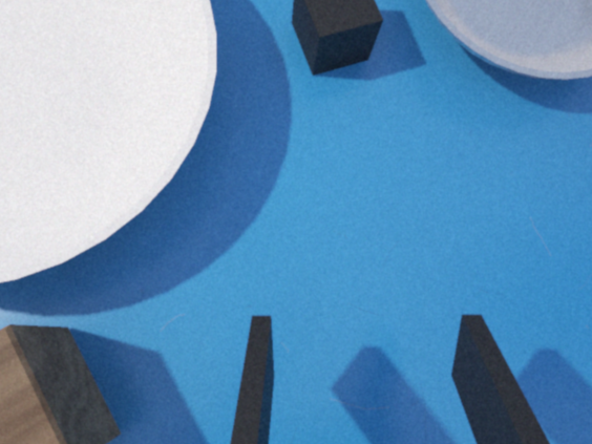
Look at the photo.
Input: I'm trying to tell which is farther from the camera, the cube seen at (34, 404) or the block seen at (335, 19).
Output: Of the cube seen at (34, 404) and the block seen at (335, 19), the one with the larger depth is the block.
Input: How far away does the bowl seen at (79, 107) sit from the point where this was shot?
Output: The depth of the bowl seen at (79, 107) is 190 mm.
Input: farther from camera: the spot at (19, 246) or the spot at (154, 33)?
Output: For the spot at (19, 246) versus the spot at (154, 33), the deeper object is the spot at (154, 33).
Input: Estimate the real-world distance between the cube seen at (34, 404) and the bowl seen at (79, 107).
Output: The distance separating the cube seen at (34, 404) and the bowl seen at (79, 107) is roughly 114 mm.
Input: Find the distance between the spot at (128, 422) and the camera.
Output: The spot at (128, 422) is at a depth of 168 mm.
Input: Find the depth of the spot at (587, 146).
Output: The picture puts the spot at (587, 146) at a depth of 205 mm.
